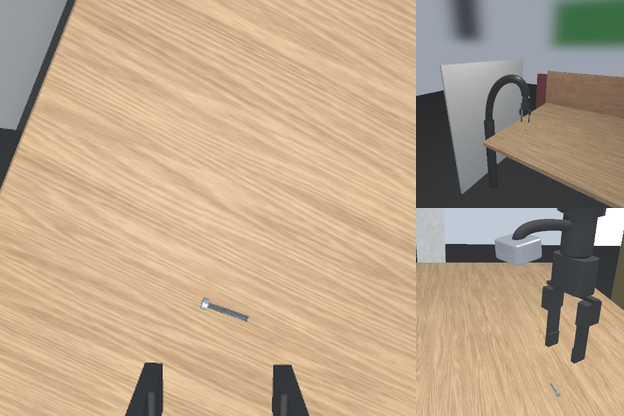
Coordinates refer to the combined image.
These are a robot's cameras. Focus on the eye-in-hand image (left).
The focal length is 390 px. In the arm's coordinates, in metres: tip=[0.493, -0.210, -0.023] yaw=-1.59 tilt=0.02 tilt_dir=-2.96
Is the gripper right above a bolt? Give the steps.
Bolt: at (222, 310)
Going straight down, the gripper lands at: (218, 316)
Gap right in the image ≈ 0.003 m
Gap up in the image ≈ 0.007 m
Image right, in the arm's axes = (cos(yaw), sin(yaw)) = (cos(-1.59), sin(-1.59)) = (-0.019, -1.000)
Image up, in the arm's axes = (-sin(yaw), cos(yaw)) = (1.000, -0.019)
Move = gap right · image right + gap up · image up = 0.003 · (-0.019, -1.000) + 0.007 · (1.000, -0.019) = (0.007, -0.003) m
Goal = tip + move = (0.493, -0.210) + (0.007, -0.003) = (0.500, -0.213) m
Distance to move = √(0.007² + (-0.003)²) = 0.008 m
Lined up (within 0.02 m)? 0.008 < 0.02, so yes
